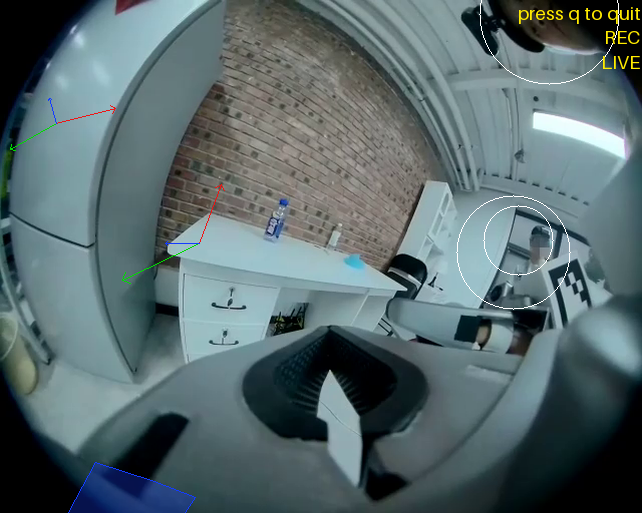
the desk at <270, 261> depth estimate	0.5 m
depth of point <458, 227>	2.1 m
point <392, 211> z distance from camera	1.5 m
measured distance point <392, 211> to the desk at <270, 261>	1.4 m
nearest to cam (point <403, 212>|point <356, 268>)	Point <356, 268>
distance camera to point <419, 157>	1.4 m
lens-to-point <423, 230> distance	1.5 m
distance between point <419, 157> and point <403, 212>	0.7 m
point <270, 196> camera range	0.9 m
